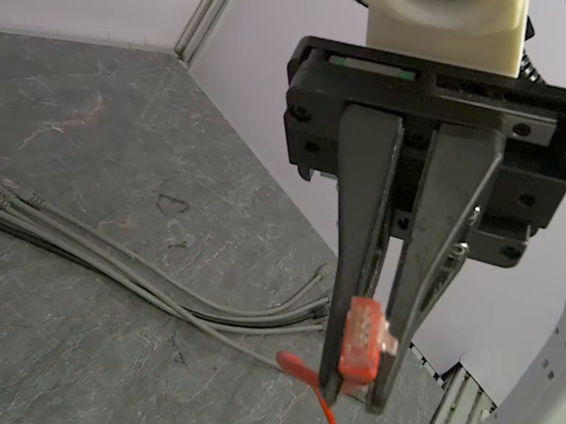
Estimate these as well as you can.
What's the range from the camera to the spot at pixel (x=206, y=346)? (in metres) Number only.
0.538
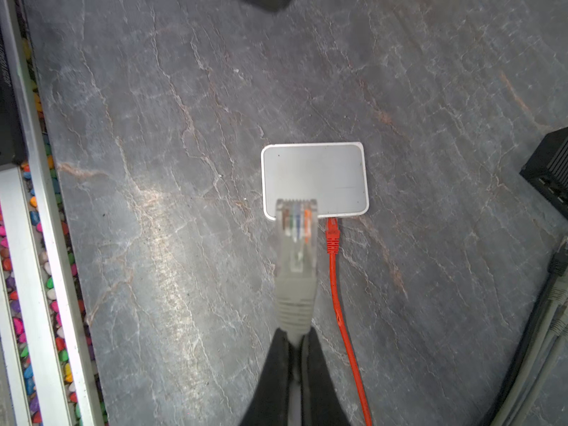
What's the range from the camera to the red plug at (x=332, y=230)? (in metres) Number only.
0.238
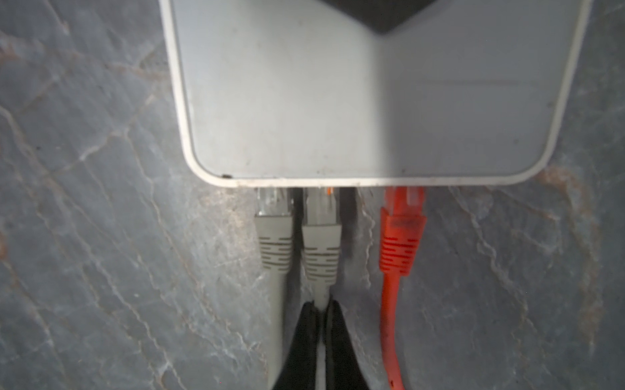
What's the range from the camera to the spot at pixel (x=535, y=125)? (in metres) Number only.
0.061
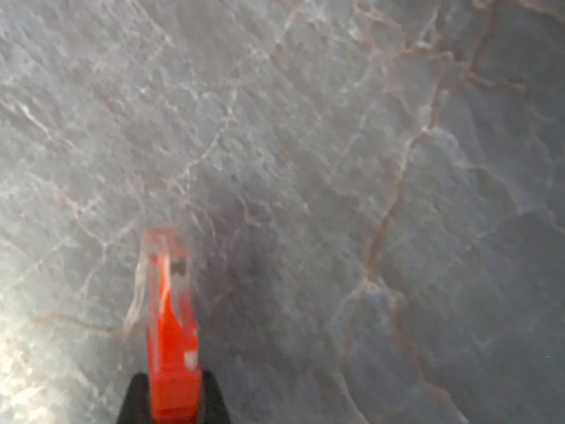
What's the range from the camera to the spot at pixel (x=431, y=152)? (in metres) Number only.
0.106
